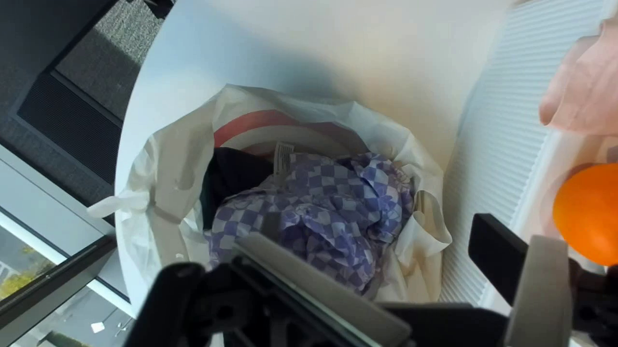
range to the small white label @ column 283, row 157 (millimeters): 425
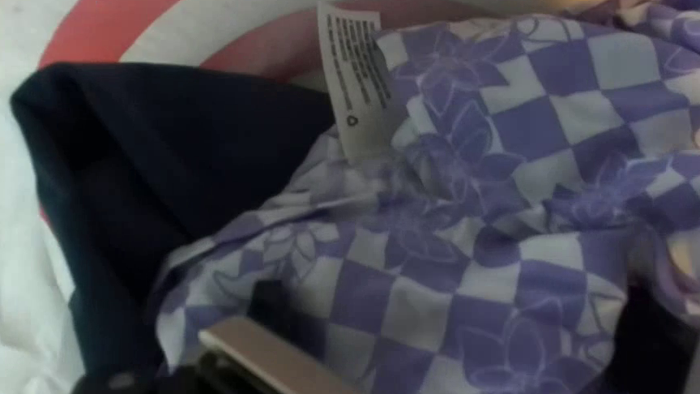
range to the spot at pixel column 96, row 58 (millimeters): 178
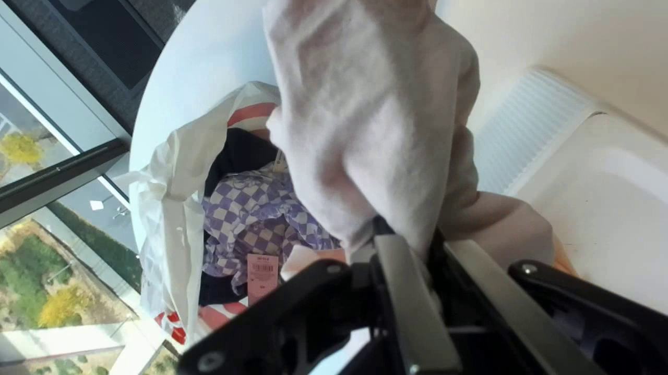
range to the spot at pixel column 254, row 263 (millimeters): 519
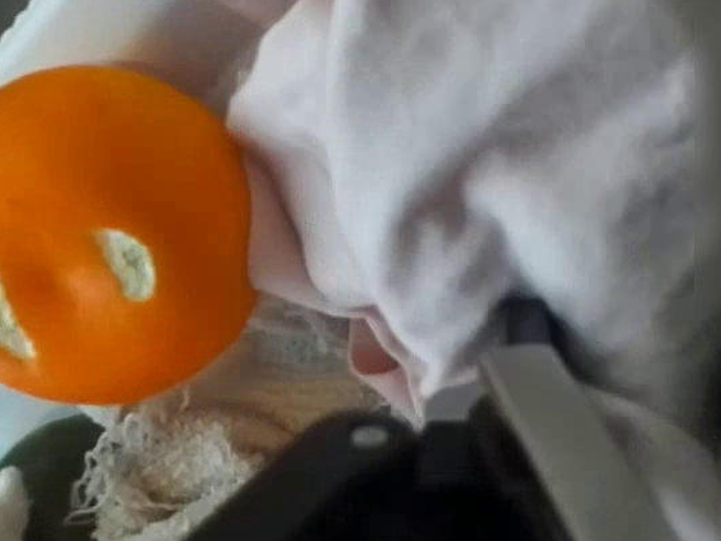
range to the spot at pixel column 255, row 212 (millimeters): 220
